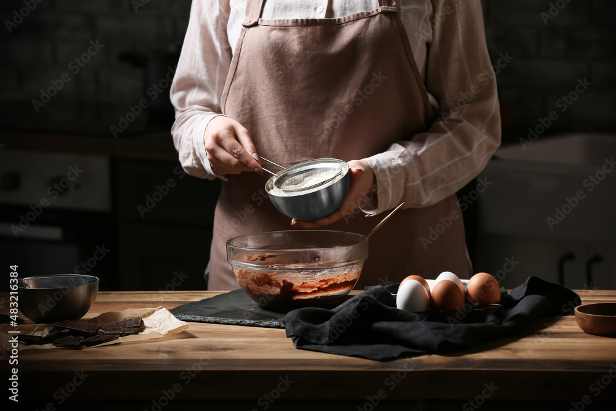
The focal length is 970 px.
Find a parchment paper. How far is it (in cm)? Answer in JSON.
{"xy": [149, 318], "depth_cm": 135.4}
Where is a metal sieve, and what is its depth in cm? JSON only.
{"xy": [305, 175], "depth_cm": 147.9}
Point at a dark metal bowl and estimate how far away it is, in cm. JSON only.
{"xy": [313, 198], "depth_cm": 140.7}
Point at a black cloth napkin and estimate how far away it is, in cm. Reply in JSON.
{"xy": [417, 333], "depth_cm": 121.7}
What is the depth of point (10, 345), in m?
1.24
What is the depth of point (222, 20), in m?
1.70
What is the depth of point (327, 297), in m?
1.41
